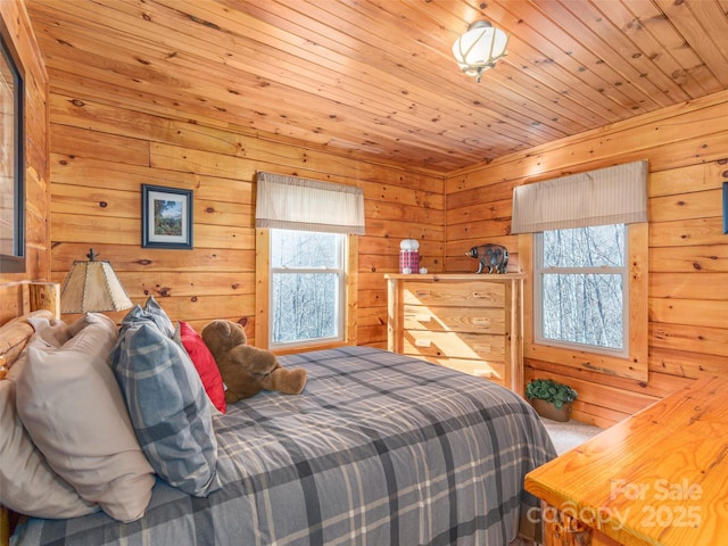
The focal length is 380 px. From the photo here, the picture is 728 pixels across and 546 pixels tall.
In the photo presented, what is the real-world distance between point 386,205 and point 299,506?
3034 mm

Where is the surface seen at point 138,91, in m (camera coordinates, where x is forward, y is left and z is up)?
(2.35, 1.38, 1.11)

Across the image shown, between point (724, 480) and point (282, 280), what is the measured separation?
284 centimetres

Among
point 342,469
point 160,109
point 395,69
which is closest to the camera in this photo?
point 342,469

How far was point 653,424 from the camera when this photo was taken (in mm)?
1086

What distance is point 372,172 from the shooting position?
12.0 feet

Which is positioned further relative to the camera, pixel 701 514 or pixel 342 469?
pixel 342 469

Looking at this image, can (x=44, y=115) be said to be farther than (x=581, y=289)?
No

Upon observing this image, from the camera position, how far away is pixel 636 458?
0.90 meters

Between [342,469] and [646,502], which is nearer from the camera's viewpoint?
[646,502]

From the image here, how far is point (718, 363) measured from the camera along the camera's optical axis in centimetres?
238

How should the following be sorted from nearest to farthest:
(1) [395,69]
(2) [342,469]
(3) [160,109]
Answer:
(2) [342,469]
(1) [395,69]
(3) [160,109]

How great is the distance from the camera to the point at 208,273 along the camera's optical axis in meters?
2.82

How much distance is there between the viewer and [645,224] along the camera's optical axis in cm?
269

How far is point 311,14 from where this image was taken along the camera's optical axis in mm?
1678

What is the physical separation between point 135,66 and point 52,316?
4.59ft

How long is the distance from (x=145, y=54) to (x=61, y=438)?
1941 mm

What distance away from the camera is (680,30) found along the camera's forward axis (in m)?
1.78

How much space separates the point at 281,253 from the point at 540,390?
2.39 m

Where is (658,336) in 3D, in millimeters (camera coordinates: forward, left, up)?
(2639, -2022, -434)

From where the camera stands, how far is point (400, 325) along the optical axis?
3.44 m

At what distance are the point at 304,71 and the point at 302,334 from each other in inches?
80.1

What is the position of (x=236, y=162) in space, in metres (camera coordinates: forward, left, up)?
(2.94, 0.98, 0.85)
